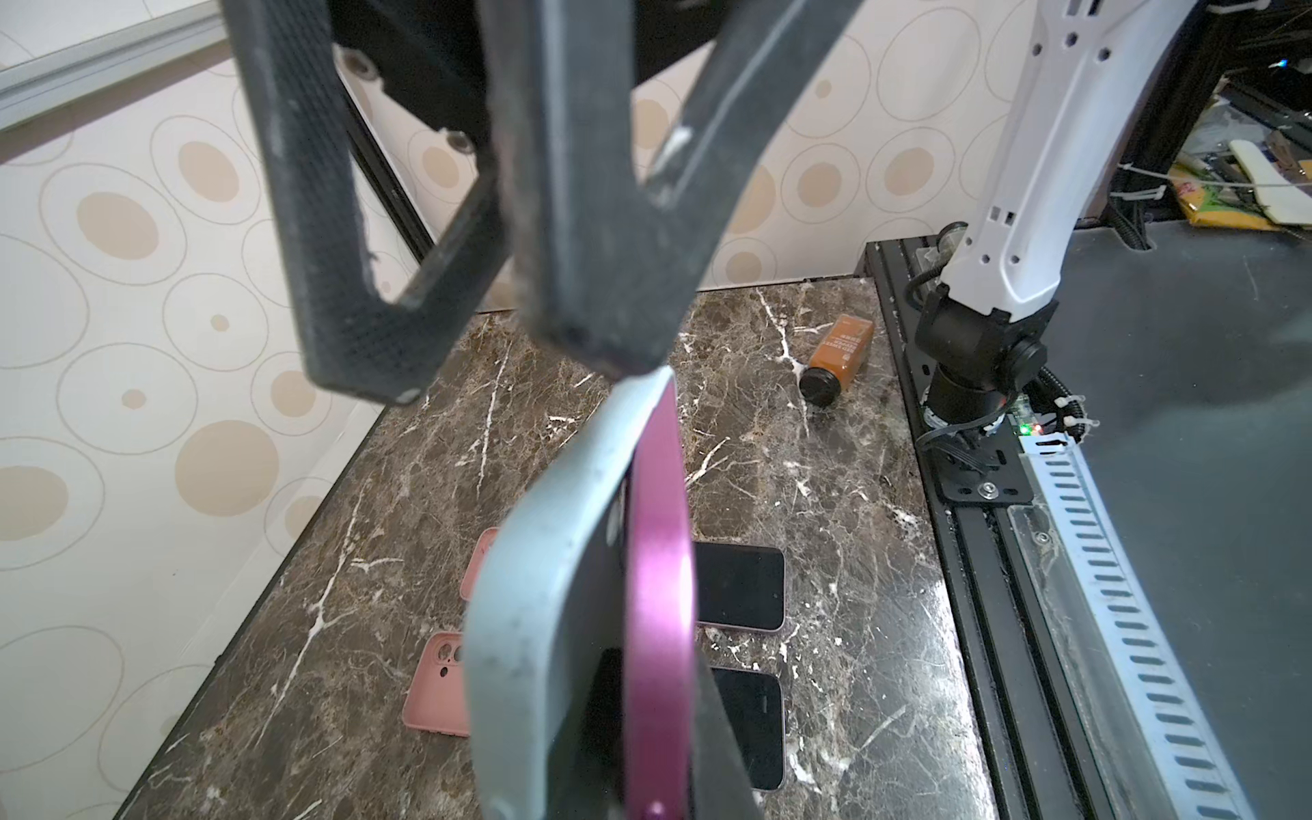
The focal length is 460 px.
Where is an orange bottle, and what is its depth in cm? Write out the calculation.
Location: (840, 354)
Edge pixels: (811, 403), (861, 318)
Size in pixels = sqrt((861 - 811)^2 + (403 - 318)^2) = 99 px
Real size ≈ 10.9 cm
Depth = focal length * real size / size in pixels = 460 * 10.9 / 99 = 50.6 cm
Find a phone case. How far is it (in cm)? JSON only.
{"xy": [434, 710], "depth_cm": 40.5}
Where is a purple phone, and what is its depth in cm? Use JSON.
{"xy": [672, 721], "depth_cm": 5.0}
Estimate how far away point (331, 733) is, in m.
0.415
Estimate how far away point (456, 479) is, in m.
0.577
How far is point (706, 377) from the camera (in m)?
0.586
